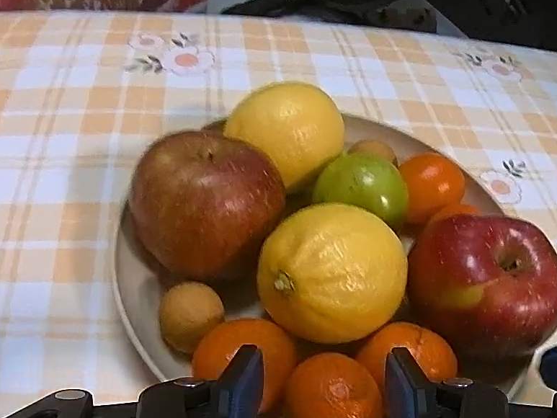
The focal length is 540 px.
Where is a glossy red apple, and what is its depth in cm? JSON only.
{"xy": [486, 294], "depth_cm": 19.0}
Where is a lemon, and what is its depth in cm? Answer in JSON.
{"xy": [285, 132], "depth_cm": 24.6}
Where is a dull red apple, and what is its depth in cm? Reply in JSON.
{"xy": [206, 205], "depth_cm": 19.7}
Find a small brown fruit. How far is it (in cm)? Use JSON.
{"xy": [190, 317], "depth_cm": 19.8}
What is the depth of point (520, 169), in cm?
35.0
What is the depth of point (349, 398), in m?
0.171
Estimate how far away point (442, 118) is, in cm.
36.9
